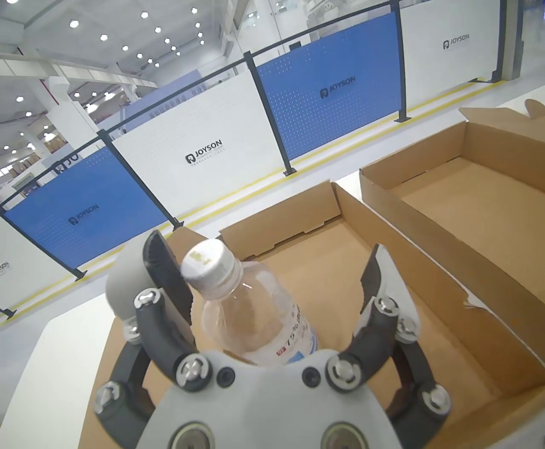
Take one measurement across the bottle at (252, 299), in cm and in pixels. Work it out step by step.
True size: about 6.1 cm
Opposite edges: (208, 335), (277, 280)
Apparent size = sqrt((277 - 208)^2 + (335 - 280)^2) = 88 px
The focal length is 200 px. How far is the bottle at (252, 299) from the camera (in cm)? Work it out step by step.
Depth = focal length * true size / apparent size = 200 * 6.1 / 88 = 13.9 cm
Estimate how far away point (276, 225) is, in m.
0.346
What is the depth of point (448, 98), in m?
2.206
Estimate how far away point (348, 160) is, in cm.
209.4
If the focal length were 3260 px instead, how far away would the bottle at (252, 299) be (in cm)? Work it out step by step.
Depth = focal length * true size / apparent size = 3260 * 6.1 / 88 = 226.0 cm
